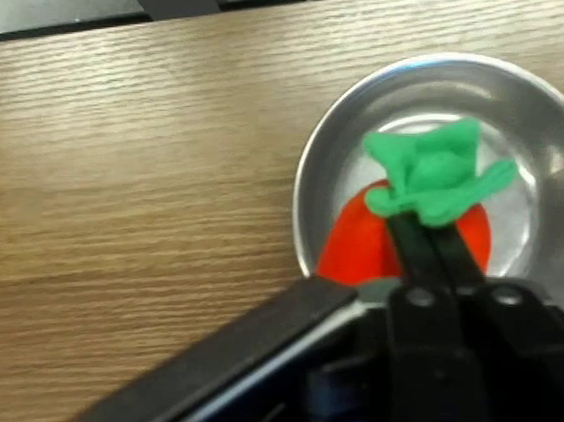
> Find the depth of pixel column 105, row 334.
13 inches.
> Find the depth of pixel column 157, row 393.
4 inches.
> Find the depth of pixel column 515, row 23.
13 inches.
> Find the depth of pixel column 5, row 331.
13 inches.
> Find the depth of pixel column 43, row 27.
41 inches.
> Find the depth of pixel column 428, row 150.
7 inches.
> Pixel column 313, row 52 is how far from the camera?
13 inches.
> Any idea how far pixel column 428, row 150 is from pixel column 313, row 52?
6 inches.
